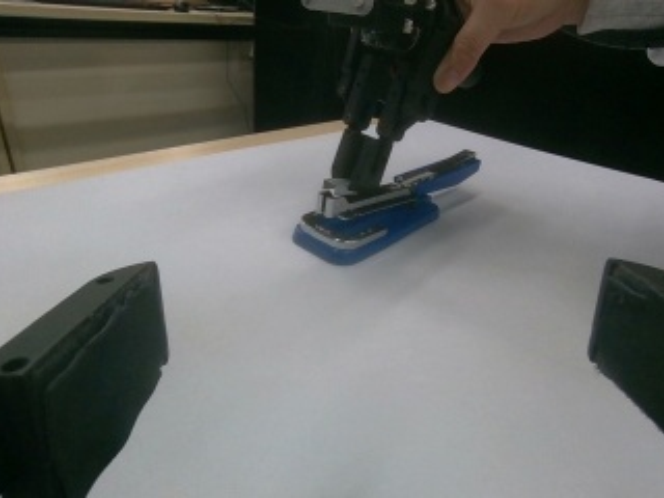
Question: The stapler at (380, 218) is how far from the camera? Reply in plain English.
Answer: 346 mm from the camera.

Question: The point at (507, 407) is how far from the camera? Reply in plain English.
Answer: 215 mm from the camera.

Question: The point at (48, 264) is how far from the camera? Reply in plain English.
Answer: 277 mm from the camera.

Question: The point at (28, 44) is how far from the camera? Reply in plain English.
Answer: 1205 mm from the camera.

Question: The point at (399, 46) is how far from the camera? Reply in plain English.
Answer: 286 mm from the camera.

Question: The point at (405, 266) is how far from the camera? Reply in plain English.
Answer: 320 mm from the camera.

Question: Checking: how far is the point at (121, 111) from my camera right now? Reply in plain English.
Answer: It's roughly 1434 mm from the lens.

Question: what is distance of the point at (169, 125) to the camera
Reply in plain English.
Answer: Its depth is about 1561 mm.

